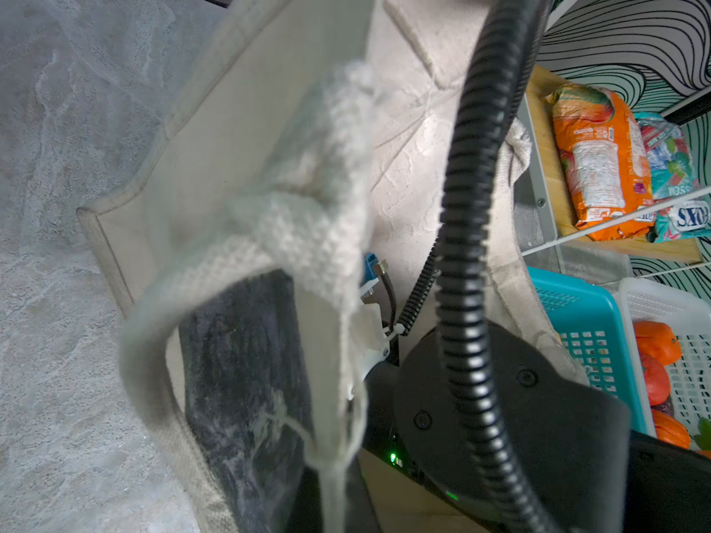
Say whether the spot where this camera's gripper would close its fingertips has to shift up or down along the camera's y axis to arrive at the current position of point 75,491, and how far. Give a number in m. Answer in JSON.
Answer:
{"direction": "down", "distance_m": 0.111}

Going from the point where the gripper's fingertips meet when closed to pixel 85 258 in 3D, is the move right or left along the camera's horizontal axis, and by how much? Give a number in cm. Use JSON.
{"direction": "left", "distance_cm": 23.4}

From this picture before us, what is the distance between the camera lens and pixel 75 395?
22.1 cm

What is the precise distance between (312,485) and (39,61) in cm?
42.8

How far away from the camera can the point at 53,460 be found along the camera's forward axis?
0.21 meters

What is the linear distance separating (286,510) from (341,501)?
43 millimetres

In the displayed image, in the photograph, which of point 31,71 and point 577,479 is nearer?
point 577,479

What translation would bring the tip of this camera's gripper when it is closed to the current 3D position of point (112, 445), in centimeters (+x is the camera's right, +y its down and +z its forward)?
(-19.1, 8.5, 13.2)

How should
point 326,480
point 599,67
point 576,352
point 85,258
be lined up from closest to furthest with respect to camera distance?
point 326,480 → point 85,258 → point 576,352 → point 599,67

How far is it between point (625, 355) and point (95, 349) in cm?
59.2

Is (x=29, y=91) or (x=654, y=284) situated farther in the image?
(x=654, y=284)

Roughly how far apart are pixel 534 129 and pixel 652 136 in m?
0.17

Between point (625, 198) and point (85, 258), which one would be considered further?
point (625, 198)

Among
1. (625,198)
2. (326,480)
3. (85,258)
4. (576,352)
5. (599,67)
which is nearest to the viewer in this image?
(326,480)

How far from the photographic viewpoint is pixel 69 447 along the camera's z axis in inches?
8.36

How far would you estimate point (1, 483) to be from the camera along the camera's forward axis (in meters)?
0.19

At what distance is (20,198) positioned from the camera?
0.23 metres

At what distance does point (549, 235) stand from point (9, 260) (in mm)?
487

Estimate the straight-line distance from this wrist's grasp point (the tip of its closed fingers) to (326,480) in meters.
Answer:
0.03

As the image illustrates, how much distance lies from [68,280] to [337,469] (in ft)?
0.97

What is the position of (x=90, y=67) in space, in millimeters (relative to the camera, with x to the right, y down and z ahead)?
(-274, -193, 287)

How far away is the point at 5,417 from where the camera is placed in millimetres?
199

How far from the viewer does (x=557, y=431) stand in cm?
9.1

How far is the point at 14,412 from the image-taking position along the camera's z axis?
0.20m

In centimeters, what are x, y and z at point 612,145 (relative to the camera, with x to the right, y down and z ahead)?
(25.7, -11.3, 32.9)

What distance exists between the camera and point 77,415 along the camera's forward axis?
0.22 m

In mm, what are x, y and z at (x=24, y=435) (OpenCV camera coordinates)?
(-253, 121, 202)
